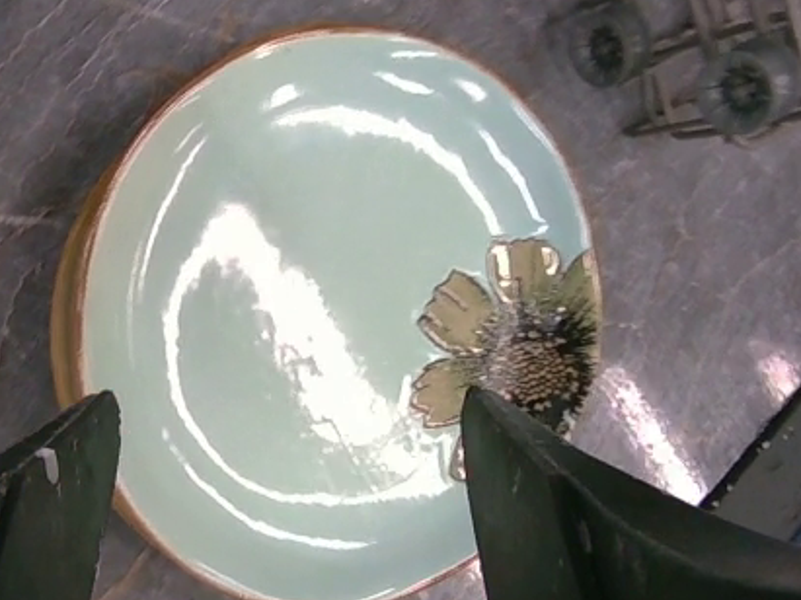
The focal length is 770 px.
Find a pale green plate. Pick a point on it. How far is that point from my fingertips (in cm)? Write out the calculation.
Where the fingertips would meet: at (289, 408), depth ≈ 14.9 cm
Pale green plate: at (258, 260), depth ≈ 25.9 cm
Ahead = object depth − fingertip depth = 25.9 − 14.9 = 11.0 cm
Right of the fingertips ≈ -1.2 cm
Down from the fingertips ≈ -3.6 cm
Straight-line distance = √(ahead² + right² + down²) = √(11.0² + (-1.2)² + (-3.6)²) = 11.6 cm
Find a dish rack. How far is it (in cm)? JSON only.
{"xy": [778, 45], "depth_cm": 25.5}
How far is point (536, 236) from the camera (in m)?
0.29
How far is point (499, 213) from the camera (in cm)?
29.0
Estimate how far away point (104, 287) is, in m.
0.23
